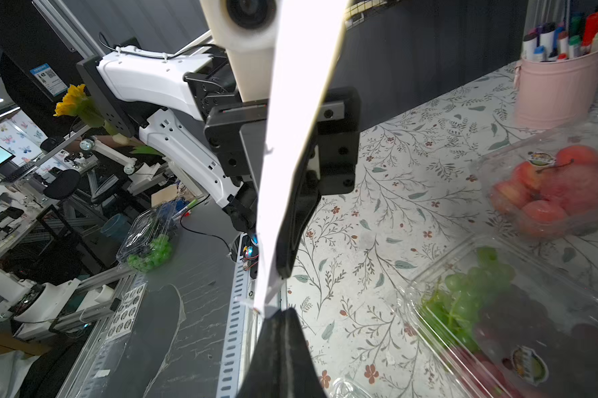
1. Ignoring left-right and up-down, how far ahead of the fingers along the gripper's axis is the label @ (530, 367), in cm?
4
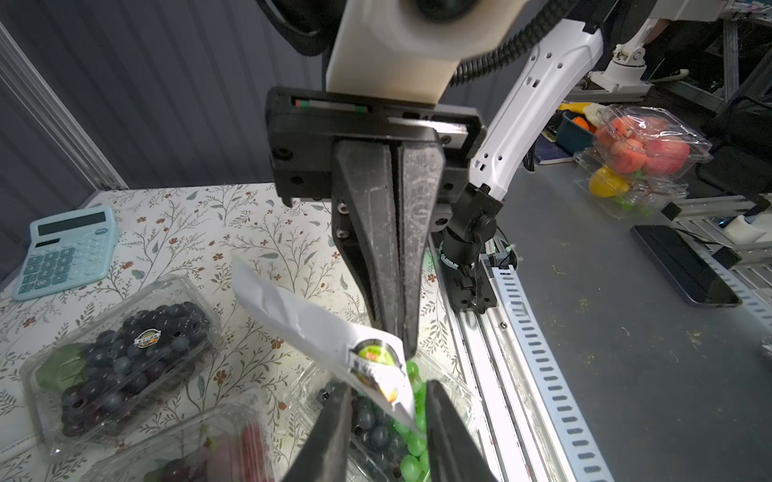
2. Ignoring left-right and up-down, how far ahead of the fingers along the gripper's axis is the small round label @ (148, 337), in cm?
17
